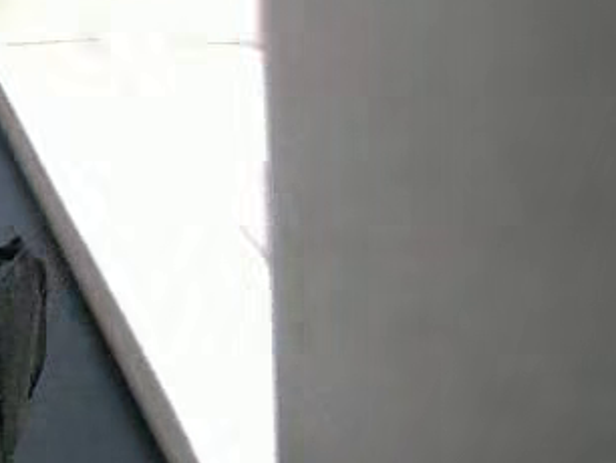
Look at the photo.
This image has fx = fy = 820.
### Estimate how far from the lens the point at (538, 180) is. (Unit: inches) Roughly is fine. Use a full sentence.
Seen from the camera, the point at (538, 180) lies at a depth of 3 in.

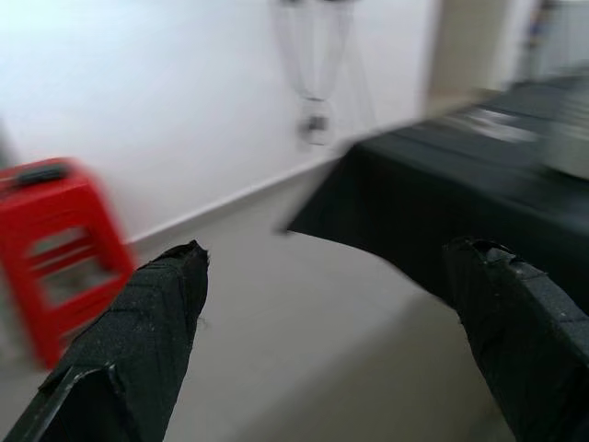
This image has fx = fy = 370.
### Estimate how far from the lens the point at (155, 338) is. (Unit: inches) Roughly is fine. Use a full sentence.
Seen from the camera, the point at (155, 338) lies at a depth of 3 in.

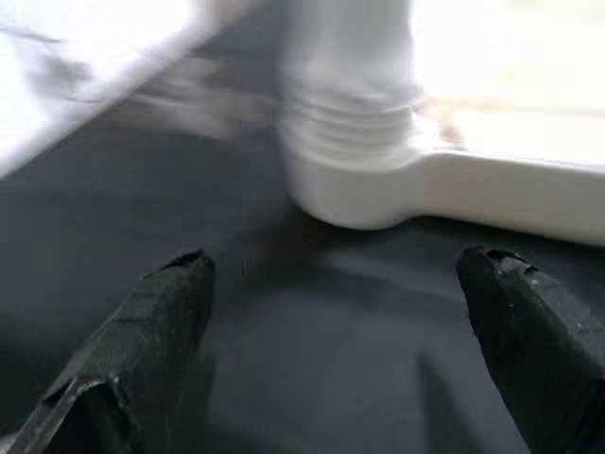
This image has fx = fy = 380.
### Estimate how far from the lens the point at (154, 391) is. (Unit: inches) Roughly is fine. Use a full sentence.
Seen from the camera, the point at (154, 391) lies at a depth of 3 in.

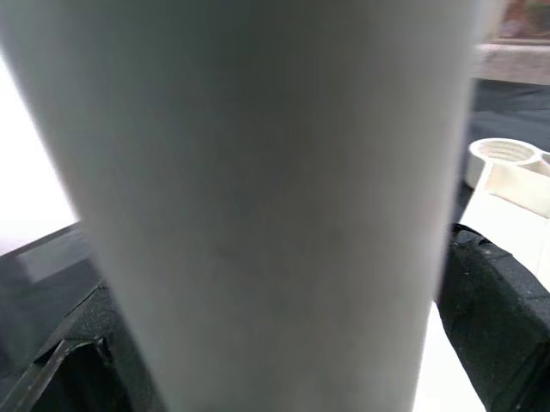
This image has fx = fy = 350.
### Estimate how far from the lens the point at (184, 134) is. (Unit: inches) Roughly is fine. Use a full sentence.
Seen from the camera, the point at (184, 134) lies at a depth of 2 in.

